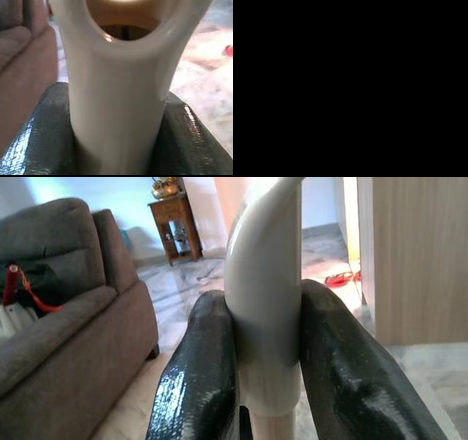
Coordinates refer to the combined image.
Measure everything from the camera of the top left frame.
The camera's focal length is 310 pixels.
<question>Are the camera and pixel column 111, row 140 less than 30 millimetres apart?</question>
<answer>no</answer>
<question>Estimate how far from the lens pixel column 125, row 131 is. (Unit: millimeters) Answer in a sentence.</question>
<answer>The camera is 64 millimetres from pixel column 125, row 131.</answer>
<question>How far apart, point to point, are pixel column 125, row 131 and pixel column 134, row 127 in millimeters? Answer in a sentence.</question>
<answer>That's roughly 2 millimetres.</answer>
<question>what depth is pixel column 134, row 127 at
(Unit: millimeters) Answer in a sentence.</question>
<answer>Pixel column 134, row 127 sits about 63 millimetres away.</answer>
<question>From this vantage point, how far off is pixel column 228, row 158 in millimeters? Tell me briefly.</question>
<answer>Close to 78 millimetres.</answer>
